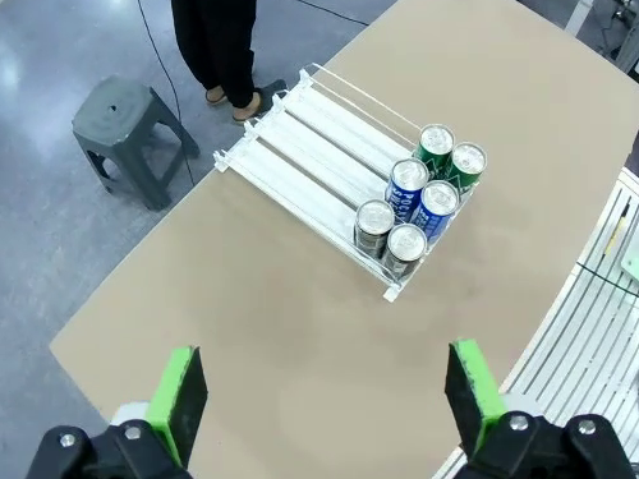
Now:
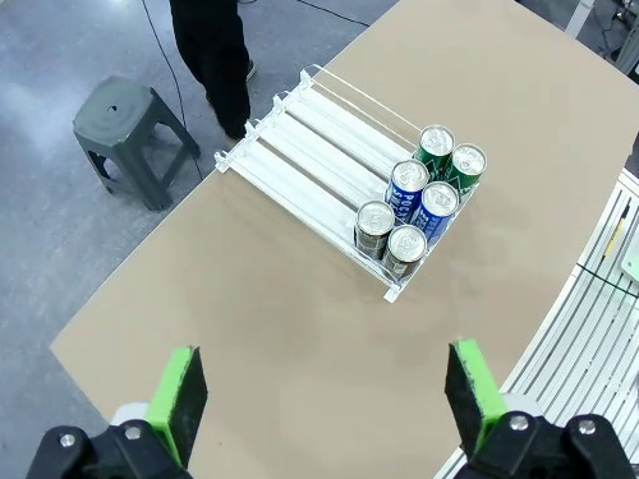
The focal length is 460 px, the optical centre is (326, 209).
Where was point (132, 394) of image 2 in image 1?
[131, 393]
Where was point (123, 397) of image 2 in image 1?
[123, 397]
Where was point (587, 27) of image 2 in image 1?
[586, 26]
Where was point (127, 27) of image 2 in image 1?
[126, 27]
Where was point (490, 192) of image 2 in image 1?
[490, 191]
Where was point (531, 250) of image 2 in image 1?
[530, 249]
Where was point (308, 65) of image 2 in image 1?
[307, 64]
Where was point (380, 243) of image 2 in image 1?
[379, 242]
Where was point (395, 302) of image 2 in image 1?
[395, 301]
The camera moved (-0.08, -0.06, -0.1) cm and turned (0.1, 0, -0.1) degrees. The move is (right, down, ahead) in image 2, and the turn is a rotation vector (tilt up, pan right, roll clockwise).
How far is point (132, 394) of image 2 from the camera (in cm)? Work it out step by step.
Match in image 1: (131, 393)
Lens distortion: too large to triangulate
Depth: about 63.9 cm
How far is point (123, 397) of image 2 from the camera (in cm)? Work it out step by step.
Match in image 1: (123, 397)
Lens distortion: too large to triangulate
Depth: about 63.6 cm
